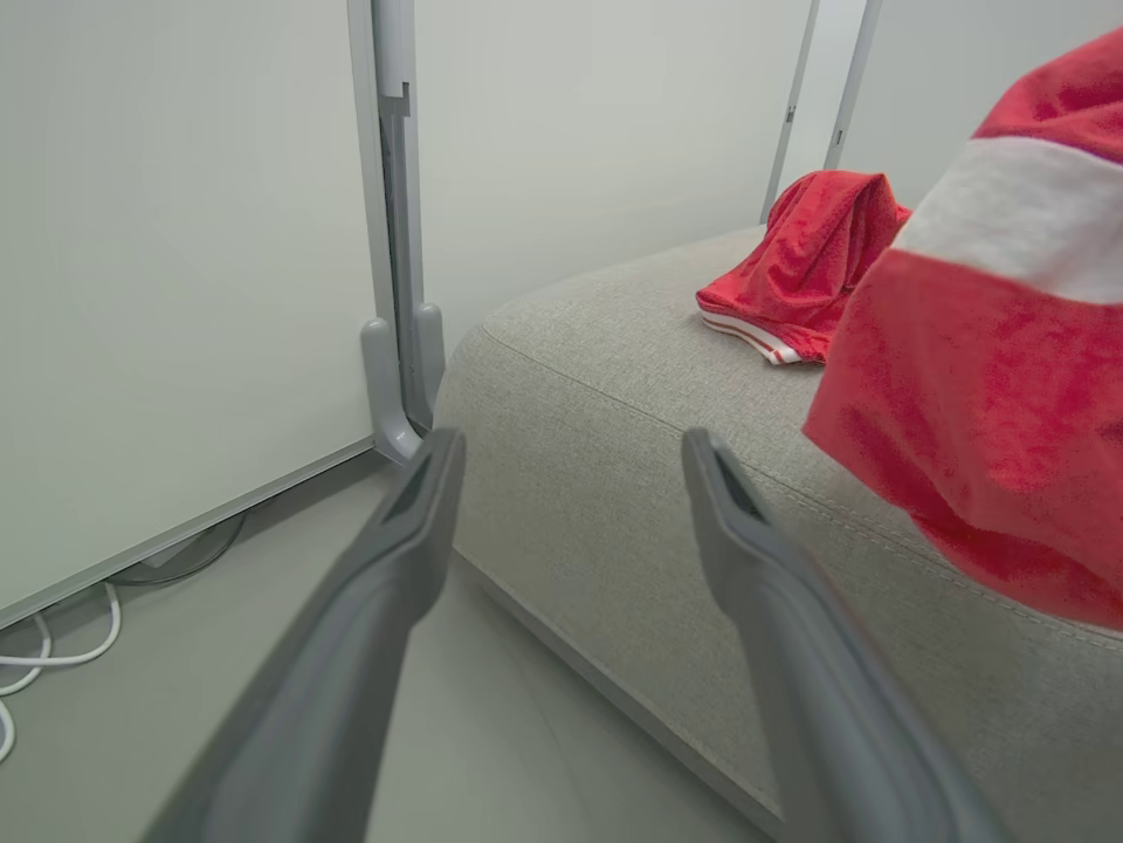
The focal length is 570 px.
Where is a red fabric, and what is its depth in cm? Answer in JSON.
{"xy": [839, 218], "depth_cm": 36.2}
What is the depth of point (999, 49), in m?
1.03
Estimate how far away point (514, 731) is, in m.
0.52
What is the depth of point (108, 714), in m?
0.50
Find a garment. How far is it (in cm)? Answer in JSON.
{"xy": [1067, 393], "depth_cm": 15.0}
